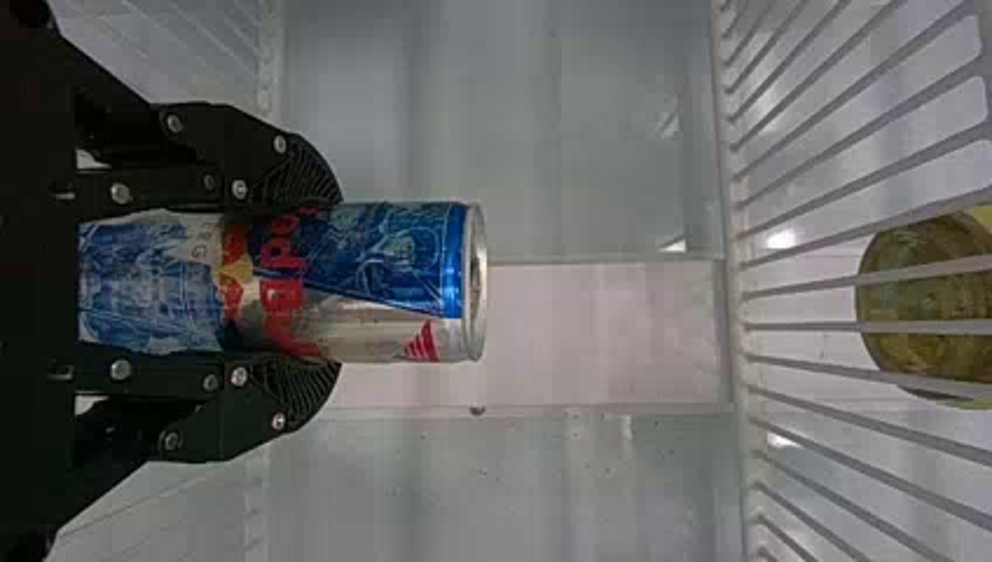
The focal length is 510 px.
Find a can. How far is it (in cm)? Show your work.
Position in the image: (345, 284)
Edge pixels: (283, 216), (283, 350)
Span in pixels = 350 - 216 = 134 px
Real span ≈ 4.1 cm
Depth = focal length · real span / span in pixels = 510 · 4.1 / 134 = 15.6 cm
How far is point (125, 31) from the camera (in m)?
0.231
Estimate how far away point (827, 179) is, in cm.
30.3
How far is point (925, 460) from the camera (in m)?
0.299
